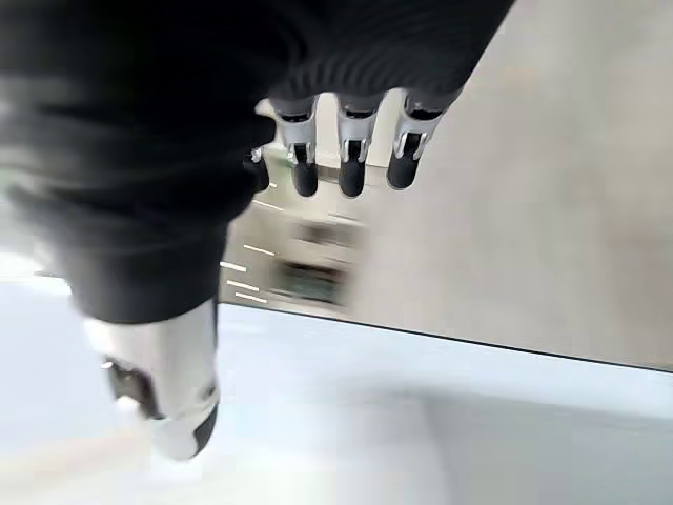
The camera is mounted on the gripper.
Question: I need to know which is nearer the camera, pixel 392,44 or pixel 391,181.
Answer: Of pixel 391,181 and pixel 392,44, the one nearer the lens is pixel 392,44.

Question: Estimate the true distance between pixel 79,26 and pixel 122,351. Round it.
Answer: distance from pixel 79,26 to pixel 122,351 is roughly 5 cm

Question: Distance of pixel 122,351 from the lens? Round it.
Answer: As far as I can tell, pixel 122,351 is 6 cm from the camera.

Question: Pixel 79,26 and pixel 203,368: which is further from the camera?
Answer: Ranking pixel 79,26 and pixel 203,368 by depth, the farther comes out as pixel 203,368.

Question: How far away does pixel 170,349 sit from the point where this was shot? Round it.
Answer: Seen from the camera, pixel 170,349 lies at a depth of 7 cm.

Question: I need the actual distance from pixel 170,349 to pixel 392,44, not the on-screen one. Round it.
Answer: Pixel 170,349 and pixel 392,44 are 9 cm apart.

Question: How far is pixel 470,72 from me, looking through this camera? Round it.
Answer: The estimated depth of pixel 470,72 from the camera is 10 cm.

